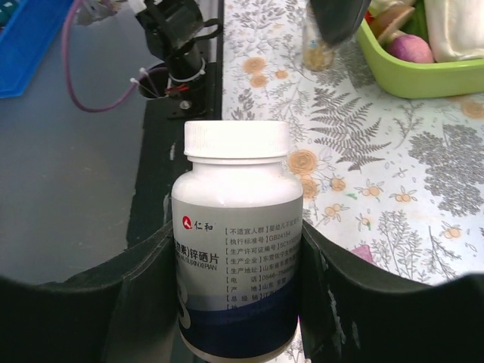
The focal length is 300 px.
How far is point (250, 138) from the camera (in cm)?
9.4
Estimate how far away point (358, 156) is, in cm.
39.3
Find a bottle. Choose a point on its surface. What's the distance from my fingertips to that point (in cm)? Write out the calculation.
Where the fingertips would meet: at (239, 223), depth ≈ 14.9 cm
Bottle: at (237, 227), depth ≈ 9.4 cm
Ahead = object depth - fingertip depth = 9.4 - 14.9 = -5.5 cm
Right of the fingertips ≈ 0.0 cm
Down from the fingertips ≈ -0.6 cm
Straight-line distance = √(ahead² + right² + down²) = √((-5.5)² + 0.0² + (-0.6)²) = 5.5 cm
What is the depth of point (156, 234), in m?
0.12
